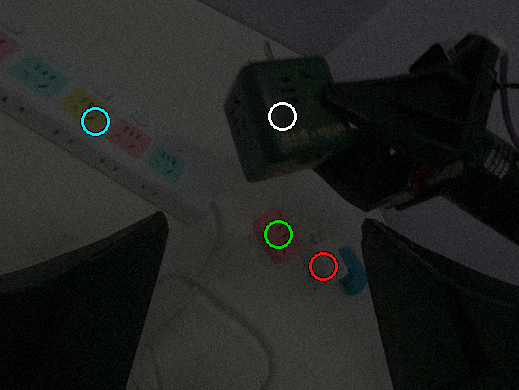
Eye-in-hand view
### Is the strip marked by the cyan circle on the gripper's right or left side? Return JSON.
{"answer": "left"}

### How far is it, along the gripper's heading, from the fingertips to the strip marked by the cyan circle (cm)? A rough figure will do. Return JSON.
{"answer_cm": 15}

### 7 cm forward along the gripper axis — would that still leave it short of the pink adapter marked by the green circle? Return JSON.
{"answer": true}

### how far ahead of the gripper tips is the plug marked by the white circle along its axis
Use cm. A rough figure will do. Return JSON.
{"answer_cm": 6}

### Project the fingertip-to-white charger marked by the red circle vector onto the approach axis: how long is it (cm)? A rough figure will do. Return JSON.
{"answer_cm": 12}

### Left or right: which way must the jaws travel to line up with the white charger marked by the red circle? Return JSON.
{"answer": "right"}

